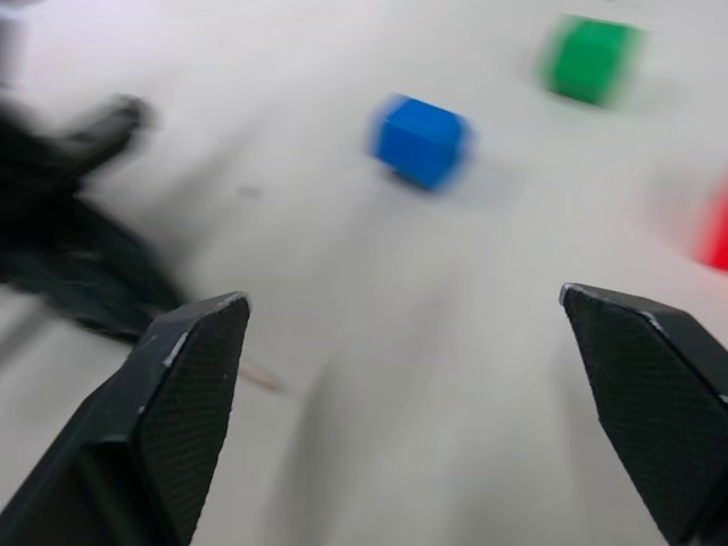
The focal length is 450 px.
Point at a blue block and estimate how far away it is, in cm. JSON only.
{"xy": [421, 137], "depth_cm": 16.5}
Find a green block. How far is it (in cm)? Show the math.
Position in the image: (585, 67)
Edges: (555, 45), (623, 71)
Apparent span = sqrt((623 - 555)^2 + (71 - 45)^2) = 73 px
Actual span: about 3.0 cm
Distance = focal length * actual span / apparent span = 450 * 3.0 / 73 = 18.5 cm
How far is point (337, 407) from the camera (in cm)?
13.5
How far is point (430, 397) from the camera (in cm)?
13.1
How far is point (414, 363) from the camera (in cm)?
13.9
